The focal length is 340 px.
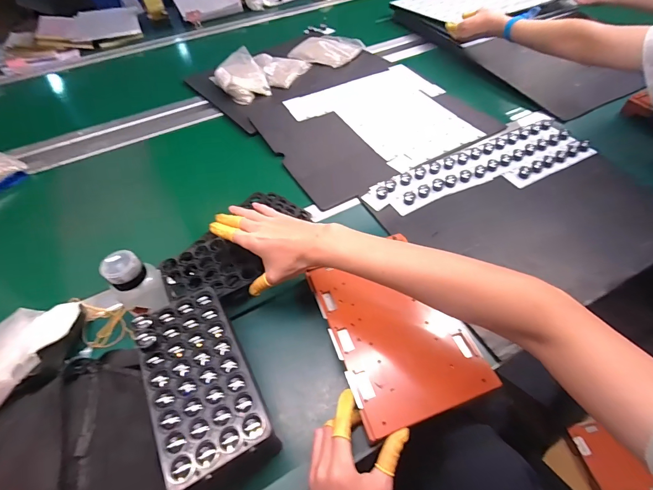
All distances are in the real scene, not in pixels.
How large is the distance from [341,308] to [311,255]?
10.7 cm

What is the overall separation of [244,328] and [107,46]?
3.802ft

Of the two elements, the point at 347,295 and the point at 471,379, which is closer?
the point at 471,379

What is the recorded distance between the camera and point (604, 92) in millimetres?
791

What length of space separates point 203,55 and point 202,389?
122.3cm

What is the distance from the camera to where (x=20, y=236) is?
2.552ft

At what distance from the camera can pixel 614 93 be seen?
2.487ft

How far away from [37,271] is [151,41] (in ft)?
2.69

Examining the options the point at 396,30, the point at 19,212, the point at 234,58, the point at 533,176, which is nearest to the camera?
the point at 533,176

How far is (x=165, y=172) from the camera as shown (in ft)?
2.45

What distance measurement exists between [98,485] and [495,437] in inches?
20.83

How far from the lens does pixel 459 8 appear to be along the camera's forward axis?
3.373 feet

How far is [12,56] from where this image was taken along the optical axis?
3.413ft

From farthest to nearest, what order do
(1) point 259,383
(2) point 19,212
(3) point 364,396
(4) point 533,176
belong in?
(2) point 19,212 > (4) point 533,176 > (1) point 259,383 > (3) point 364,396

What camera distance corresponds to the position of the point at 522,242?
598 mm

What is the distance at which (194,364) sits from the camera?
0.38m

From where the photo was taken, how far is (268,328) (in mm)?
487

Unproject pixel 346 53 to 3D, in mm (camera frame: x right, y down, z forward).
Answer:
(58, -540, 959)

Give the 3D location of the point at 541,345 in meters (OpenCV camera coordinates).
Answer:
(0.193, 0.091, 0.305)

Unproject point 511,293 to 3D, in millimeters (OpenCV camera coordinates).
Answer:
(170, 44, 311)

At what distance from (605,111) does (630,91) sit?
0.354 ft

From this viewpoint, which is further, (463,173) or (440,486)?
(463,173)
